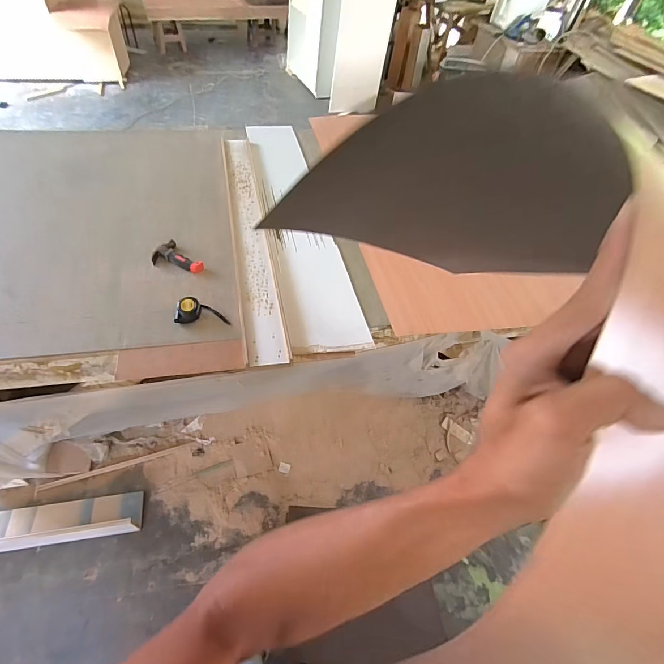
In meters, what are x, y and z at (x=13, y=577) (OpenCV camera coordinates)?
(-1.073, 0.829, 1.074)

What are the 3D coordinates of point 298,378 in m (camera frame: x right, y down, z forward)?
(-0.147, 0.199, 1.491)

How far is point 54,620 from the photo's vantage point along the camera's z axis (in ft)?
3.38

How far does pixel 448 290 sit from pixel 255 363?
0.55m

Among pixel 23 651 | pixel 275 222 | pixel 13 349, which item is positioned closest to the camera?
pixel 275 222

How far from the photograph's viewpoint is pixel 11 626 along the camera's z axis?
3.270 ft

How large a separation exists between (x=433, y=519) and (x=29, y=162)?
1686 millimetres

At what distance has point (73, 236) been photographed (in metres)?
1.03

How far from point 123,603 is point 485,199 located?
1541 millimetres

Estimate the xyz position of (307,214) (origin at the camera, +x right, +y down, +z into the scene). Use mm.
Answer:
(-49, -216, 692)

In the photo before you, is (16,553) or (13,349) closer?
(13,349)

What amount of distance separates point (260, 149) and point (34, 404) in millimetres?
1206

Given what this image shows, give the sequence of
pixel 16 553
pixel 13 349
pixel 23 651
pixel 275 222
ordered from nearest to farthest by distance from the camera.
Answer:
pixel 275 222, pixel 13 349, pixel 23 651, pixel 16 553

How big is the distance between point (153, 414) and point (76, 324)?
0.66 meters

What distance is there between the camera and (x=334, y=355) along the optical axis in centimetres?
89.8

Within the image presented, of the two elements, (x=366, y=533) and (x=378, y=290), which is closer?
(x=366, y=533)

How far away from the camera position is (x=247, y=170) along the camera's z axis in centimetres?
135.3

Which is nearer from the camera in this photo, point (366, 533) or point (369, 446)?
point (366, 533)

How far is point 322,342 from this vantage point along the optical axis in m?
0.90

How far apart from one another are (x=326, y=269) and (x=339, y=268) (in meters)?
0.04

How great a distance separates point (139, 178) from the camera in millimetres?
1206

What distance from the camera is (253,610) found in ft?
0.83

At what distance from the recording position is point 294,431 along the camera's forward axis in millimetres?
1482
